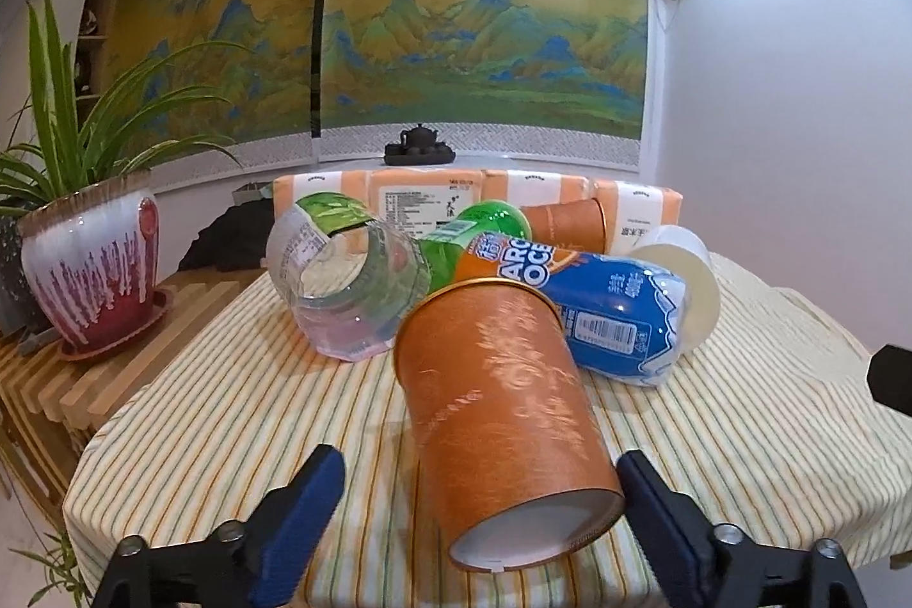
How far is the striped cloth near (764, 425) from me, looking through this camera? Depth: 18 centimeters.
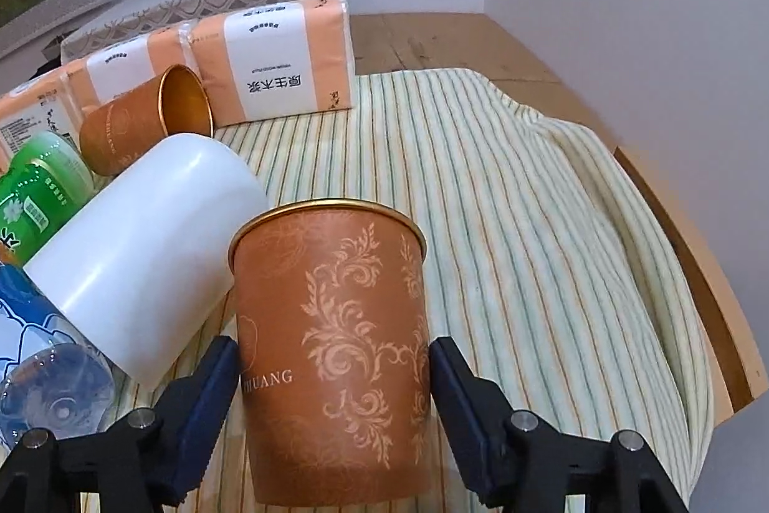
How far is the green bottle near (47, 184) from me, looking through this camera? Depth: 19 centimeters.
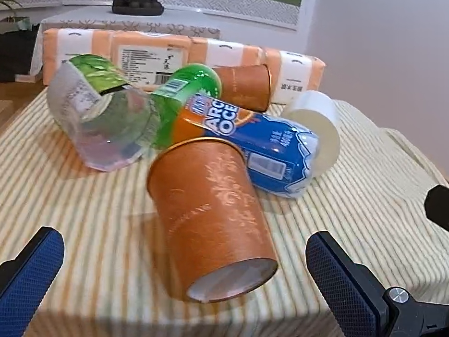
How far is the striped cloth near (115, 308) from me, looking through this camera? Depth: 15 centimeters.
